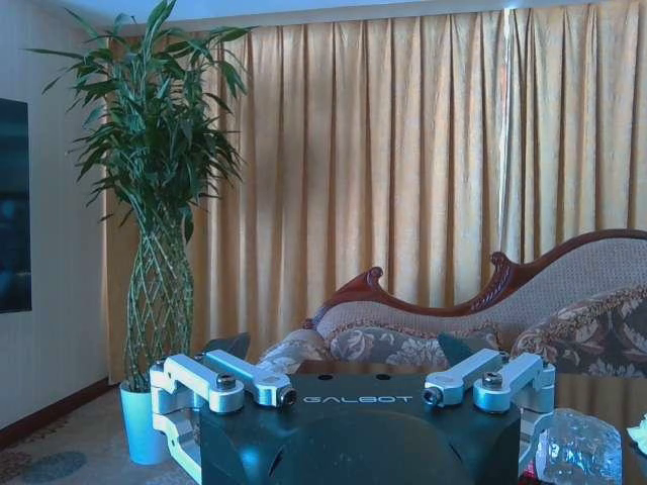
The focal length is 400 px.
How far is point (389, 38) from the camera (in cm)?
237.8
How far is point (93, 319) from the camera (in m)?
2.556
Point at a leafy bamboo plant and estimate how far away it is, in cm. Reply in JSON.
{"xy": [158, 147], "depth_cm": 176.7}
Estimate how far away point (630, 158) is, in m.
2.222
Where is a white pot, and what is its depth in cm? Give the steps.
Pixel: (147, 444)
Edges: (136, 392), (151, 464)
Size in the image = sqrt((151 - 136)^2 + (464 - 392)^2) = 74 px
Physical size: about 34.2 cm
Depth = focal length * physical size / size in the image = 400 * 34.2 / 74 = 184.9 cm
